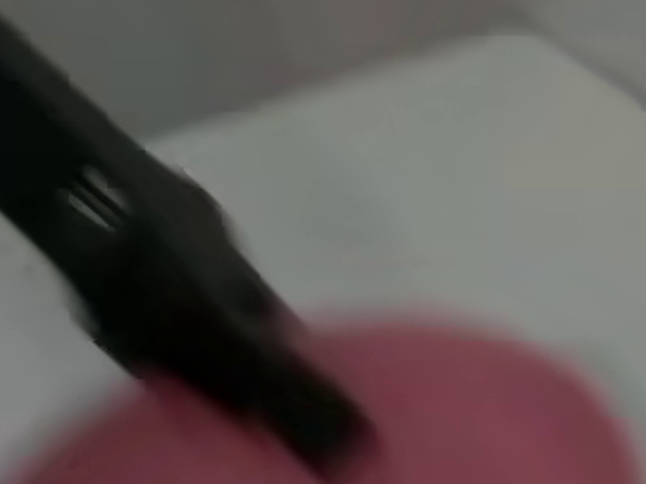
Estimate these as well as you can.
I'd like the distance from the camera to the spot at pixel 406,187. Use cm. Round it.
68

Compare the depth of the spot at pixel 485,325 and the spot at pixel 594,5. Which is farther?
spot at pixel 594,5

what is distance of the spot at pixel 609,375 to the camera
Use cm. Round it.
54

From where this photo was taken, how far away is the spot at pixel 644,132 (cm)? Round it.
69

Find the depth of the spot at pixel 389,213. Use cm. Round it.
66

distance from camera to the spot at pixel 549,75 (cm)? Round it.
76

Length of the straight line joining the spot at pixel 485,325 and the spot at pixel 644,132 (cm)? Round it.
17

